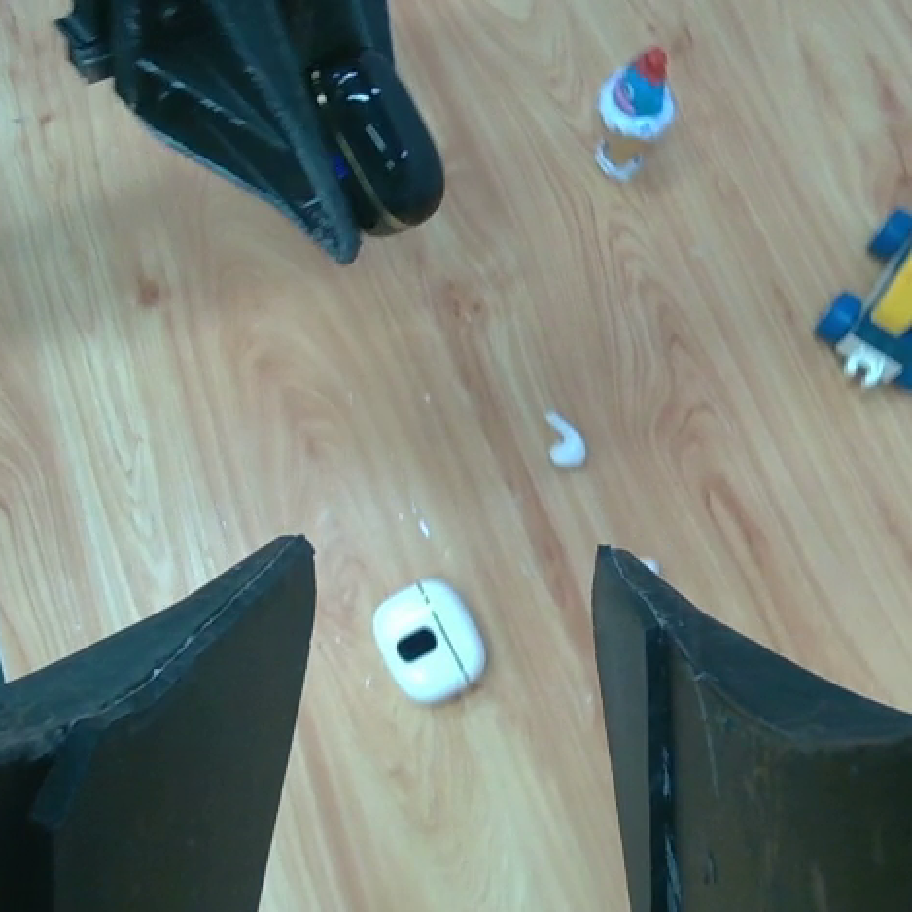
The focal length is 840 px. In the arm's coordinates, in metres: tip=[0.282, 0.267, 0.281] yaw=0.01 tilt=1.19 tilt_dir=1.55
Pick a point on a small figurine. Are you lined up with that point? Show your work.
Small figurine: at (638, 102)
Going straight down, the gripper lands at: (438, 666)
Error right in the image ≈ 0.099 m
Error up in the image ≈ 0.280 m
Image right, in the arm's axes = (cos(yaw), sin(yaw)) = (cos(0.01), sin(0.01)) = (1.000, 0.010)
Image up, in the arm's axes = (-sin(yaw), cos(yaw)) = (-0.010, 1.000)
Move = error right × image right + error up × image up = 0.099 × (1.000, 0.010) + 0.280 × (-0.010, 1.000) = (0.096, 0.281) m
Goal = tip + move = (0.282, 0.267) + (0.096, 0.281) = (0.378, 0.548) m
Distance to move = √(0.096² + 0.281²) = 0.297 m
Lined up (within 0.02 m)? 0.297 ≥ 0.02, so no
